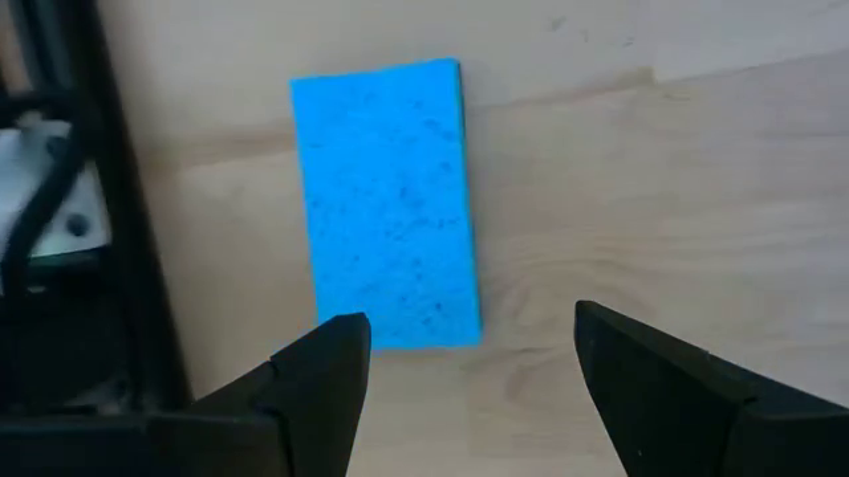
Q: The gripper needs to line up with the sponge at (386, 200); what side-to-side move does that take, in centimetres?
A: Left: 2.5 centimetres
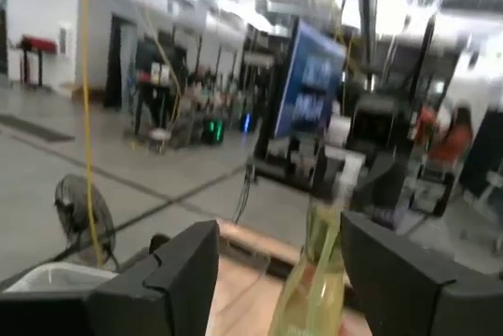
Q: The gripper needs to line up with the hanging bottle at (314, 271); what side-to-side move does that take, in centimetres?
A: Right: 5.3 centimetres
